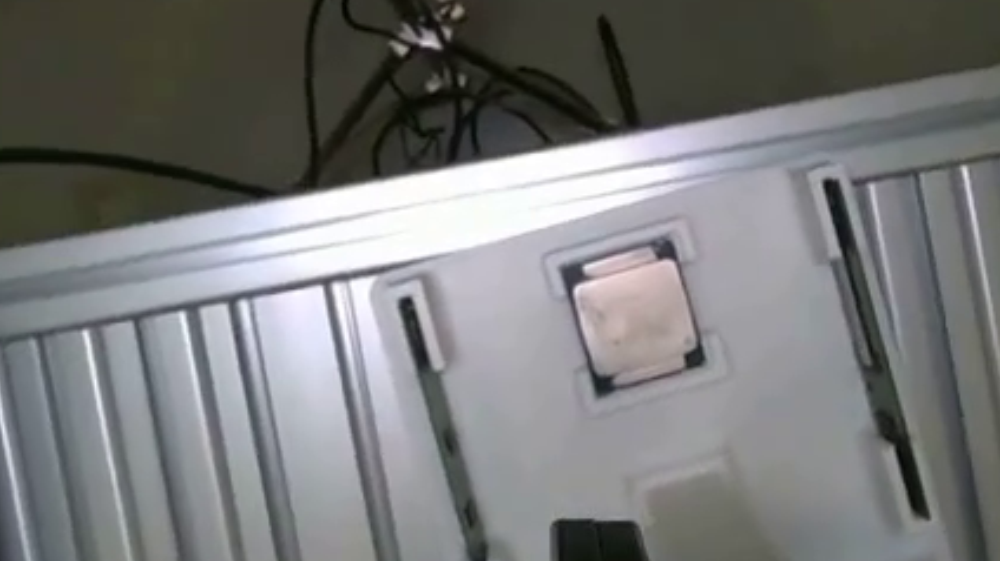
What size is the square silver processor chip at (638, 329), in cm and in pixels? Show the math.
True span ~ 4.9 cm
Edges: (617, 255), (652, 377)
Span in the image = sqrt((652 - 617)**2 + (377 - 255)**2) = 127 px
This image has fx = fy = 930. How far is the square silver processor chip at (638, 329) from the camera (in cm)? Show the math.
Distance from the camera = focal length * true span / span in the image = 930 * 4.9 / 127 = 35.9 cm
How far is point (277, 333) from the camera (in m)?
0.378
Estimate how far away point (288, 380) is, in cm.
37.8
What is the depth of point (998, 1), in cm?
124.8
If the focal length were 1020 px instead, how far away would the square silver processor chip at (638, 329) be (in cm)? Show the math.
Distance from the camera = focal length * true span / span in the image = 1020 * 4.9 / 127 = 39.4 cm
